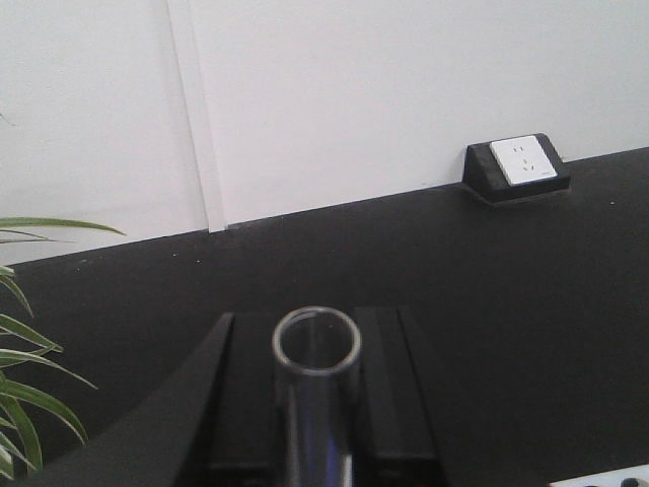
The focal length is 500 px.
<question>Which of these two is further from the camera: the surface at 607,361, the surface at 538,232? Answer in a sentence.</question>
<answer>That would be the surface at 538,232.</answer>
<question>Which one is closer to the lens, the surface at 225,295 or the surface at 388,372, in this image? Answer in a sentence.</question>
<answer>That's the surface at 388,372.</answer>
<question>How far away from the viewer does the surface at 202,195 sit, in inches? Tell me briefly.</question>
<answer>Depth: 29.7 in.</answer>
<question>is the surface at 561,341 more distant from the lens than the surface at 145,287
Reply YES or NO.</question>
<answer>NO.</answer>
